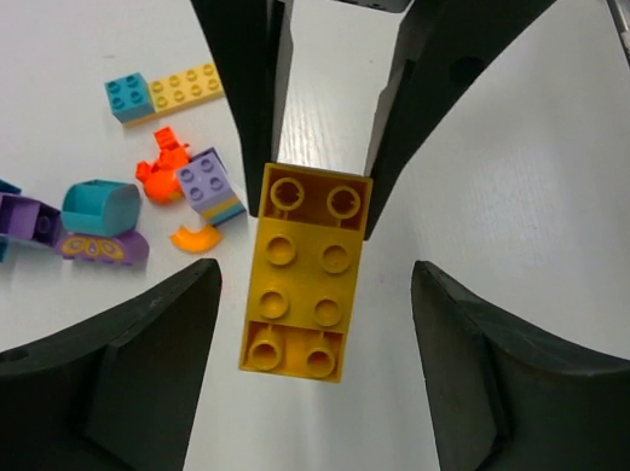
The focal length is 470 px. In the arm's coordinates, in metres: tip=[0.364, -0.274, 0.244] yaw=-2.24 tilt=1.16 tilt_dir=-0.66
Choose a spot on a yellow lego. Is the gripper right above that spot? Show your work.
Yellow lego: at (305, 284)
Going straight down, the gripper lands at: (313, 269)
Gap right in the picture ≈ -0.001 m
Gap up in the picture ≈ -0.006 m
Picture right, in the arm's axes = (cos(yaw), sin(yaw)) = (cos(-2.24), sin(-2.24)) = (-0.620, -0.784)
Picture up, in the arm's axes = (-sin(yaw), cos(yaw)) = (0.784, -0.620)
Move = gap right * picture right + gap up * picture up = -0.001 * (-0.620, -0.784) + (-0.006) * (0.784, -0.620) = (-0.004, 0.005) m
New position = tip + move = (0.364, -0.274) + (-0.004, 0.005) = (0.360, -0.269) m
Length of the move = sqrt((-0.004)^2 + 0.005^2) = 0.006 m
Lined up (within 0.02 m)? 0.006 < 0.02, so yes
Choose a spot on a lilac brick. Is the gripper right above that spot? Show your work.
Lilac brick: at (211, 186)
Going straight down, the gripper lands at: (313, 269)
Gap right in the picture ≈ -0.084 m
Gap up in the picture ≈ 0.089 m
Picture right, in the arm's axes = (cos(yaw), sin(yaw)) = (cos(-2.24), sin(-2.24)) = (-0.620, -0.784)
Picture up, in the arm's axes = (-sin(yaw), cos(yaw)) = (0.784, -0.620)
Move = gap right * picture right + gap up * picture up = -0.084 * (-0.620, -0.784) + 0.089 * (0.784, -0.620) = (0.122, 0.011) m
New position = tip + move = (0.364, -0.274) + (0.122, 0.011) = (0.486, -0.263) m
Length of the move = sqrt(0.122^2 + 0.011^2) = 0.122 m
Lined up (within 0.02 m)? 0.122 >= 0.02, so no
